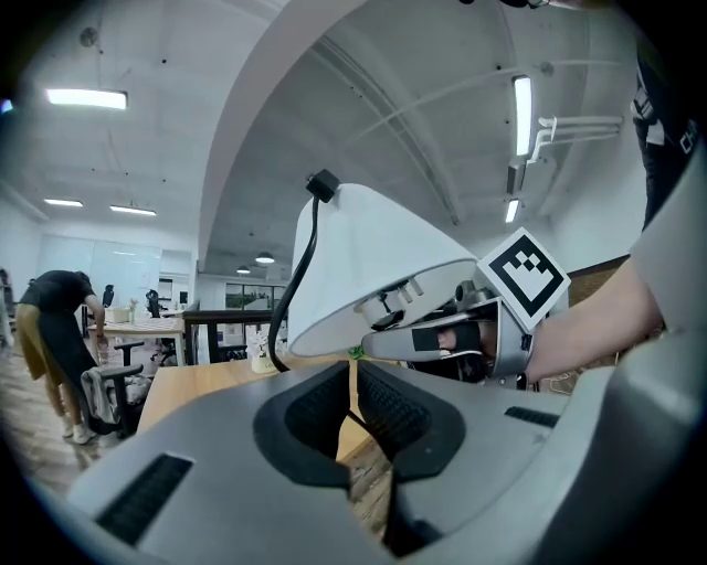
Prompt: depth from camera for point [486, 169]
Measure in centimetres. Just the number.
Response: 260.0

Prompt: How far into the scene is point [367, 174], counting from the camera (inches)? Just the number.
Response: 128.1

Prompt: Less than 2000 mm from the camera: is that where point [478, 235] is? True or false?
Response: False.

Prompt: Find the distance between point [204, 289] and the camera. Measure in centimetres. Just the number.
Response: 531.4

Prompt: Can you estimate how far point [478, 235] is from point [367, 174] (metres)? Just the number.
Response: 4.280

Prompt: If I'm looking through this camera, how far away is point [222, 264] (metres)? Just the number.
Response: 5.795

